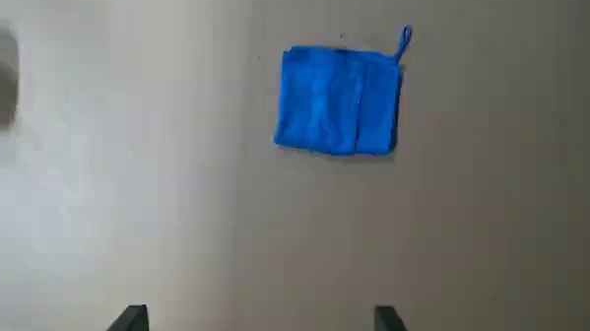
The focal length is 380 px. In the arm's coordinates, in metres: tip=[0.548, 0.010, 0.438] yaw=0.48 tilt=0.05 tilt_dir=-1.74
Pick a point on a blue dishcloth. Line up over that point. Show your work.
Blue dishcloth: at (339, 95)
Where the gripper would land: (289, 167)
Error right in the picture ≈ 0.074 m
Error up in the picture ≈ 0.107 m
Picture right, in the arm's axes = (cos(yaw), sin(yaw)) = (cos(0.48), sin(0.48)) = (0.887, 0.462)
Picture up, in the arm's axes = (-sin(yaw), cos(yaw)) = (-0.462, 0.887)
Move = error right · picture right + error up · picture up = 0.074 · (0.887, 0.462) + 0.107 · (-0.462, 0.887) = (0.016, 0.129) m
New position = tip + move = (0.548, 0.010) + (0.016, 0.129) = (0.564, 0.139) m
Length of the move = √(0.016² + 0.129²) = 0.130 m
Lined up already (within 0.02 m)? 0.130 ≥ 0.02, so no
